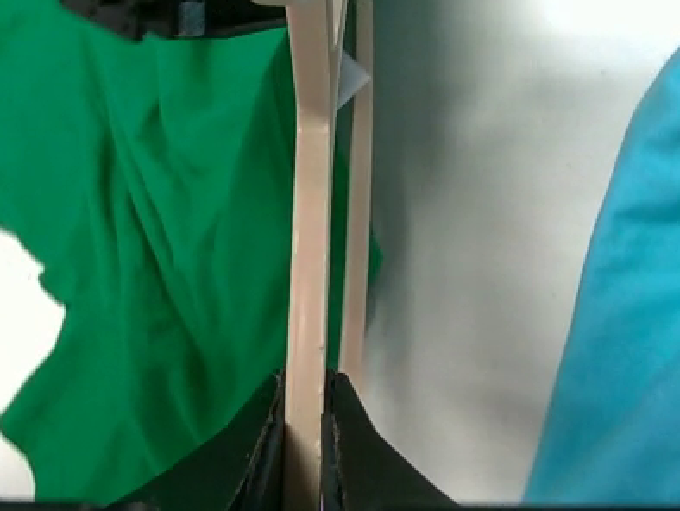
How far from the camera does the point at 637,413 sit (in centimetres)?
20.7

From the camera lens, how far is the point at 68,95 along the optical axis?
19.64 inches

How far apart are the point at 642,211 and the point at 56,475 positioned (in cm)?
32.0

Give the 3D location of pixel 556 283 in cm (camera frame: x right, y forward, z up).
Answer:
(8.1, 25.4, -1.1)

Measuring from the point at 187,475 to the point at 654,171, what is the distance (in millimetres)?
197

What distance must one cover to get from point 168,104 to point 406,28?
0.497 feet

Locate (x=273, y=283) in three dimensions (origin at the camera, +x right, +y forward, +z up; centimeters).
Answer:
(-3.0, 31.2, -1.4)

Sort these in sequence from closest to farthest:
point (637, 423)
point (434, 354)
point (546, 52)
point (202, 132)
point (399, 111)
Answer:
point (637, 423) → point (434, 354) → point (546, 52) → point (399, 111) → point (202, 132)

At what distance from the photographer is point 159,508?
0.073m

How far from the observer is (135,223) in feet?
1.292

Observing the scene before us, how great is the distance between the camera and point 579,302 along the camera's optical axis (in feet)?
0.780

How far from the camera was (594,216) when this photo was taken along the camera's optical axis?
10.07 inches

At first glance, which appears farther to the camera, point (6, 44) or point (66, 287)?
point (6, 44)

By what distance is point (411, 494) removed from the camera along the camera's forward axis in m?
0.080

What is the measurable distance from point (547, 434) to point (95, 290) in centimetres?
27.2

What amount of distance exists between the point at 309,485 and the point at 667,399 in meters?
0.144

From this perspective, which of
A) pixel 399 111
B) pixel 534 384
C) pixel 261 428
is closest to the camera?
pixel 261 428

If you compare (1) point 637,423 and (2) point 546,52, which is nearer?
(1) point 637,423

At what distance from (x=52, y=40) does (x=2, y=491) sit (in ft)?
1.155

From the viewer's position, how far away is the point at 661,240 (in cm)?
22.9

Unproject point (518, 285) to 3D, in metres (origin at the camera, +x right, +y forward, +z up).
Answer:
(0.069, 0.262, -0.012)

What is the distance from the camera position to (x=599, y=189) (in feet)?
0.850
